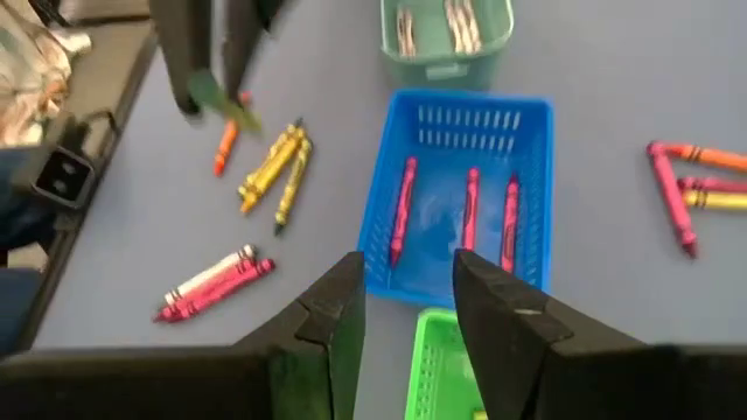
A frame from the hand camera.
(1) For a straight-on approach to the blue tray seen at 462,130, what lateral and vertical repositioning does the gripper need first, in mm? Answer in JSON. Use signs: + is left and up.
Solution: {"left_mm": -60, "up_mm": 10}
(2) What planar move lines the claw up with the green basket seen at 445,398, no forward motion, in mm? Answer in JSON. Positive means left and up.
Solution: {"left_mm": -37, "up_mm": -144}
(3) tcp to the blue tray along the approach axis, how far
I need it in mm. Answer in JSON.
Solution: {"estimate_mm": 199}
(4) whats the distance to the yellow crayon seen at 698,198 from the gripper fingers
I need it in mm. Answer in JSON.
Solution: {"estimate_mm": 270}
